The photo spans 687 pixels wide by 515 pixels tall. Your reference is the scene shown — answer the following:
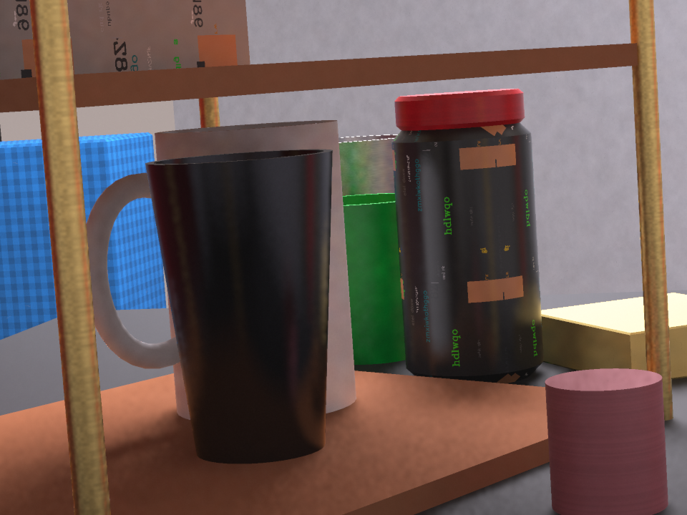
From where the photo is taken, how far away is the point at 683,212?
4738mm

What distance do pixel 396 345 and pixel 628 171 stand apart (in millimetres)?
4144

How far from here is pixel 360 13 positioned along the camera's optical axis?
5552 mm

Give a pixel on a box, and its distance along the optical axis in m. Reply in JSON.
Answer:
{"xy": [611, 335], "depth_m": 0.717}

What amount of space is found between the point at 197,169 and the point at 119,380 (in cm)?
27.4

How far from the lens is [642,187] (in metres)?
0.63

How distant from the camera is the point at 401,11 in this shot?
5419 millimetres

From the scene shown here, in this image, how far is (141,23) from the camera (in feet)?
2.11

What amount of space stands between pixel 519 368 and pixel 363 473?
0.19 m

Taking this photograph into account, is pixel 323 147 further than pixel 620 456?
Yes

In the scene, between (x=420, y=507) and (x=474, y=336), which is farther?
(x=474, y=336)

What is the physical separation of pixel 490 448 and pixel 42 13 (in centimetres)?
24.3

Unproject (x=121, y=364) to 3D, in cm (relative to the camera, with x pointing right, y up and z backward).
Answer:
(-11.5, -5.5, -85.3)

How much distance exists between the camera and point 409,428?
61.4 centimetres

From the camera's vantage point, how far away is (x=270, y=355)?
56.7 centimetres

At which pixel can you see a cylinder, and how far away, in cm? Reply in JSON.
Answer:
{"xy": [607, 442], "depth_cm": 50.0}

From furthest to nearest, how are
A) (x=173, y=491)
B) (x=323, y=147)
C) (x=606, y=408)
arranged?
(x=323, y=147) > (x=173, y=491) > (x=606, y=408)

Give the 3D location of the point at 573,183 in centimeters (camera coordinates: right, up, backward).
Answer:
(69.7, 22.4, -500.6)

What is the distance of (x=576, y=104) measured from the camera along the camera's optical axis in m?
4.96
